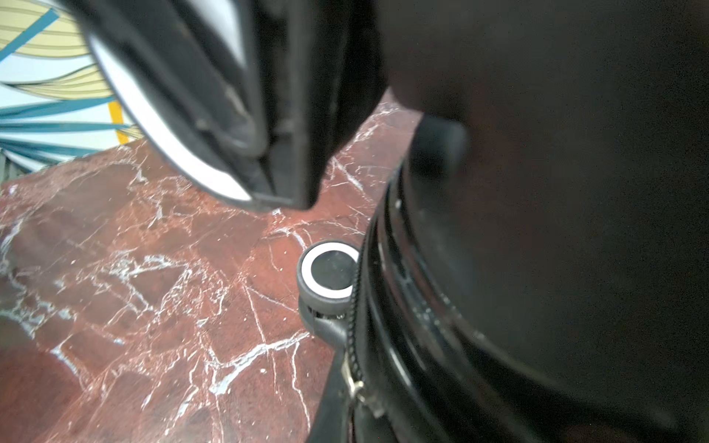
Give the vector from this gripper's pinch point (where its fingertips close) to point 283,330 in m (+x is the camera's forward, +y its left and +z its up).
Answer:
(0.101, 0.052, -0.032)

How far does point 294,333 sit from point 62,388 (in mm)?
158

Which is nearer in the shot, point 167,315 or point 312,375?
point 312,375

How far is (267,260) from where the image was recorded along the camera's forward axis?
0.788 feet

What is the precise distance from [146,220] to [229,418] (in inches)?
8.64

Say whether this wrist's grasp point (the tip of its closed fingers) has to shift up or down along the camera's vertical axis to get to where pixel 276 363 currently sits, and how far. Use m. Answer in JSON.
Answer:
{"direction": "down", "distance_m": 0.048}

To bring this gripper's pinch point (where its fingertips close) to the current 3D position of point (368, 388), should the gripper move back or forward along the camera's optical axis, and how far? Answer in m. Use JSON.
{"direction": "back", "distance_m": 0.024}

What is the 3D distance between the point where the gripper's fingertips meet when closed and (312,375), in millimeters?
100

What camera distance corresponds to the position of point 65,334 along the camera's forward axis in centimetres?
19.4

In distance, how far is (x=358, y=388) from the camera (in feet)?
0.233

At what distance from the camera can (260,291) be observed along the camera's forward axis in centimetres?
21.9

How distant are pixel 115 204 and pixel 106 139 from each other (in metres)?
0.225

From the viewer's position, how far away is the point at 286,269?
0.766 feet

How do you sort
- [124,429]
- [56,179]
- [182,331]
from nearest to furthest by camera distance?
[124,429] < [182,331] < [56,179]

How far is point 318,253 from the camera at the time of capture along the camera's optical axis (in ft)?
0.575

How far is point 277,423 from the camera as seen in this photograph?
0.158 meters

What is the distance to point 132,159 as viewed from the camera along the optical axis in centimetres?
35.2

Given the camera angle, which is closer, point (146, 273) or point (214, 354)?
point (214, 354)

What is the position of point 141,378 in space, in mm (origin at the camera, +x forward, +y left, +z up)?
(174, 146, -105)

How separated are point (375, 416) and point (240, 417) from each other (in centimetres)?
14.4

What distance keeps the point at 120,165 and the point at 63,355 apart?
24.8 centimetres

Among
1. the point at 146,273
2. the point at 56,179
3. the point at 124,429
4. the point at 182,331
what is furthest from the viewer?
the point at 56,179

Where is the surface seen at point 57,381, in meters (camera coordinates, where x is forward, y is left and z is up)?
(0.174, 0.204, -0.106)

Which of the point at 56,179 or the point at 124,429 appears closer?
the point at 124,429

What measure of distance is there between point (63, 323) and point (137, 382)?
0.091m

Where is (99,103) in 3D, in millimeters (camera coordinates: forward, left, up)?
(403, 405, 174)

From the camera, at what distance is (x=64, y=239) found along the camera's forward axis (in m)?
0.257
